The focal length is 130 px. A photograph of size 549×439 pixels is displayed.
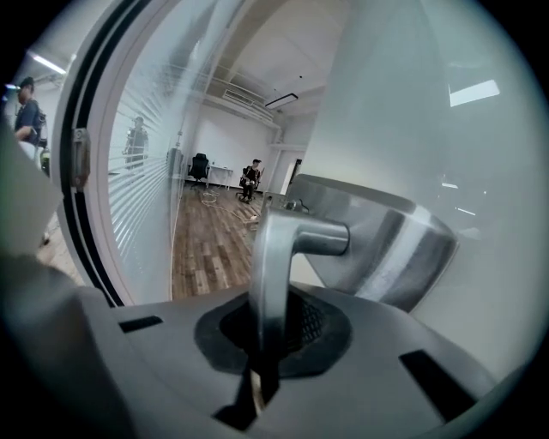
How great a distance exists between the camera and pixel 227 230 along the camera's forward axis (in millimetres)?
2079

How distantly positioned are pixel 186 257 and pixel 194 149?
4.16 meters

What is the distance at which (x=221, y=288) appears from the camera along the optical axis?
106.8 centimetres

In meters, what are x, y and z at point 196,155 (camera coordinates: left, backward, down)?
(2.748, -3.838, -2.159)

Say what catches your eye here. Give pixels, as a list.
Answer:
- door handle (273, 249)

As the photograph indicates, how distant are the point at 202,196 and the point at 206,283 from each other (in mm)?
2830

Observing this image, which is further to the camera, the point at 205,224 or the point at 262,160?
the point at 262,160

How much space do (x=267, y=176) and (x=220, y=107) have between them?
3198 millimetres

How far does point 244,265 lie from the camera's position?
1453mm

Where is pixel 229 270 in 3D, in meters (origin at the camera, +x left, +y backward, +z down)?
(0.496, -1.308, 0.581)

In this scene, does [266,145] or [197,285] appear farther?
[266,145]

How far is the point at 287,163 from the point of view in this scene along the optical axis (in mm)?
4737

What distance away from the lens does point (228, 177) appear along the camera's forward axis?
467.4 cm

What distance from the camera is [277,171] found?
5.16 meters

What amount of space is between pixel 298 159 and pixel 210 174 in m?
3.29

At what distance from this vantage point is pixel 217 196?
353.0 cm

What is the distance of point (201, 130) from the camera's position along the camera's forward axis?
3.61 meters

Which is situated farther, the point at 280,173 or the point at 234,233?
the point at 280,173
